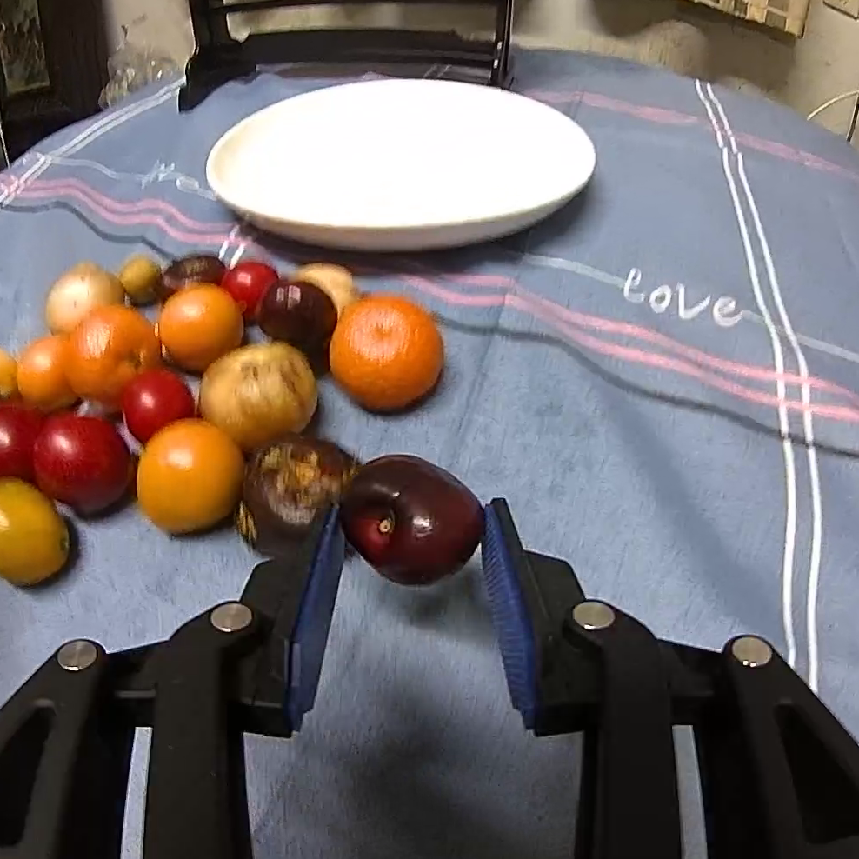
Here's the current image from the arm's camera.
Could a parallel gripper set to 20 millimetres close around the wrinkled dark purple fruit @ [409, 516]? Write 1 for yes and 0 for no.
0

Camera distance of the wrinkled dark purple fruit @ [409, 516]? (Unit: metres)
0.111 metres

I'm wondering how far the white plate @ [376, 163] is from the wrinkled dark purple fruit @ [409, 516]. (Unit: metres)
0.308 metres

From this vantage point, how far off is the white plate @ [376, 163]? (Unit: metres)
0.358 metres

